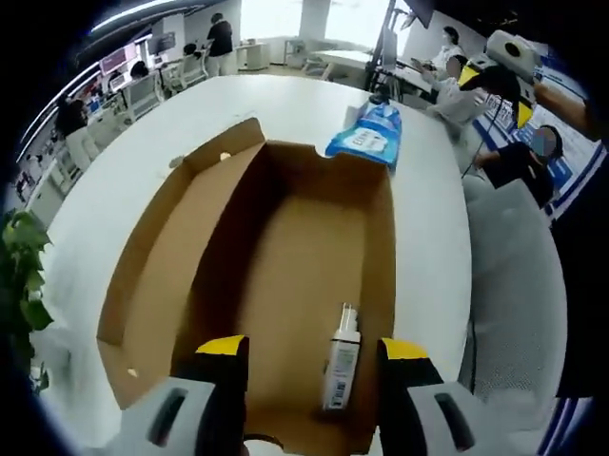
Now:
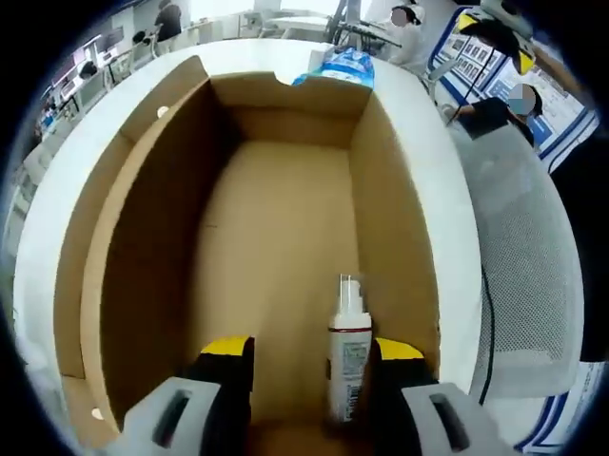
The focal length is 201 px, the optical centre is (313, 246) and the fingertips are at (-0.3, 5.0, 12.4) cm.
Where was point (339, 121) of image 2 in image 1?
[361, 187]
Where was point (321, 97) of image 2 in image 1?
[348, 169]
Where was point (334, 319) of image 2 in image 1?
[335, 332]
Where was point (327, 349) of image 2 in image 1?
[328, 352]
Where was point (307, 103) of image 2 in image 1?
[338, 172]
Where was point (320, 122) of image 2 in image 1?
[347, 186]
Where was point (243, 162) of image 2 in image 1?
[287, 212]
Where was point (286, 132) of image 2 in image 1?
[321, 191]
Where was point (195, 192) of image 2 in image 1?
[251, 232]
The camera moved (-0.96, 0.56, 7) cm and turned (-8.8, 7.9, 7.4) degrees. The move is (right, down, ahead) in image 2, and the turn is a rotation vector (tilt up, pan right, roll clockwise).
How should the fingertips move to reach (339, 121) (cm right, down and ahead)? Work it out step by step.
In image 1: (361, 187)
Lens distortion: too large to triangulate
Estimated depth ≈ 17.6 cm
Right of the camera ≈ 2.7 cm
Down from the camera ≈ -13.0 cm
Offset = (right, down, depth) − fingertips = (2.7, -13.0, 17.6) − (-0.3, 5.0, 12.4) = (3.0, -18.0, 5.2) cm
Between the fingers? no
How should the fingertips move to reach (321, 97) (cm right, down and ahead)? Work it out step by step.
In image 1: (348, 169)
Lens distortion: too large to triangulate
Estimated depth ≈ 14.8 cm
Right of the camera ≈ 0.7 cm
Down from the camera ≈ -13.9 cm
Offset = (right, down, depth) − fingertips = (0.7, -13.9, 14.8) − (-0.3, 5.0, 12.4) = (1.0, -18.9, 2.4) cm
Between the fingers? no
